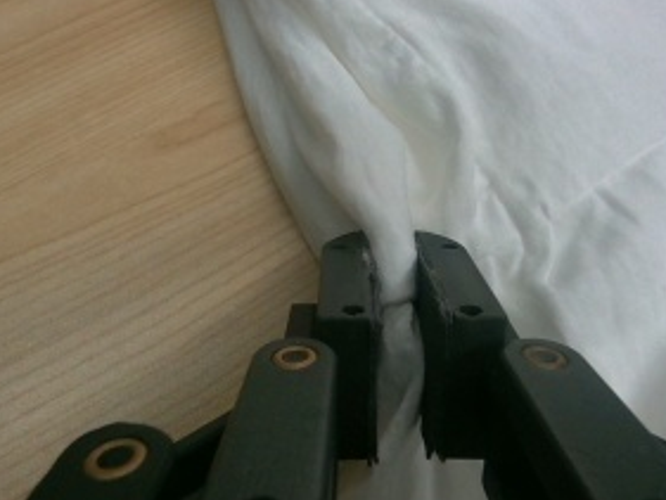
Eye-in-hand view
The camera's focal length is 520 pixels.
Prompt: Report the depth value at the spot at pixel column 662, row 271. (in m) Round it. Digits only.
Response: 0.11

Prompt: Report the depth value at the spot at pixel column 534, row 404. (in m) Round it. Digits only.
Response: 0.06

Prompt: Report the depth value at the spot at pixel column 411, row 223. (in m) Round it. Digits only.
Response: 0.10

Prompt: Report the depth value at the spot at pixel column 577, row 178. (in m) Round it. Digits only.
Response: 0.12

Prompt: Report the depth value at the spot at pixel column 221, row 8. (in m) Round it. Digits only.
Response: 0.14

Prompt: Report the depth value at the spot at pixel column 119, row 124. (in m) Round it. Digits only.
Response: 0.13

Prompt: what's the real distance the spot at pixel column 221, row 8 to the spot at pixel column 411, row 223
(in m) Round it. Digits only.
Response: 0.08

